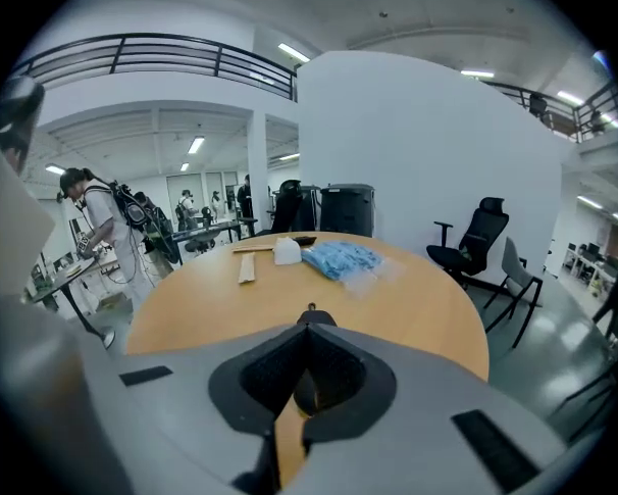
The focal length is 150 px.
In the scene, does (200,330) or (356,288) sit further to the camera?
(356,288)

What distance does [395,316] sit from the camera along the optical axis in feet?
0.912

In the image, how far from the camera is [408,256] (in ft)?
1.789

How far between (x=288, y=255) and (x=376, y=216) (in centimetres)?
184.2

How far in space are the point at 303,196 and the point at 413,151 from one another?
4.977 ft

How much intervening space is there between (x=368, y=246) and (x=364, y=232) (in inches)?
39.58

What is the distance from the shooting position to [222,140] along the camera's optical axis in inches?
119.16

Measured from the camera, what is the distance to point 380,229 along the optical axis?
199.4 centimetres

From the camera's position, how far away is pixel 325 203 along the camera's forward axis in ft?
5.535

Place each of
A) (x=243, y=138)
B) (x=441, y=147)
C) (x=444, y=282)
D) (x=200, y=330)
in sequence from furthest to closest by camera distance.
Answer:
(x=243, y=138) → (x=441, y=147) → (x=444, y=282) → (x=200, y=330)

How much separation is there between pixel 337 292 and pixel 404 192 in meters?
1.895

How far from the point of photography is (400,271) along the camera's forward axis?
43.6 cm

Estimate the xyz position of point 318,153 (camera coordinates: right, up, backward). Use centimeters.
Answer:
(15.3, 153.5, -228.2)

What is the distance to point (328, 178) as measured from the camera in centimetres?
229.8

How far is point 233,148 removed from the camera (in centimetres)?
365.3

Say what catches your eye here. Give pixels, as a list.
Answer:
- case [306, 322]

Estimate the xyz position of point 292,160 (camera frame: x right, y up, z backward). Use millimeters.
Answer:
(-578, 2931, -4785)

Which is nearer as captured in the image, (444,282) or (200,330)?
(200,330)
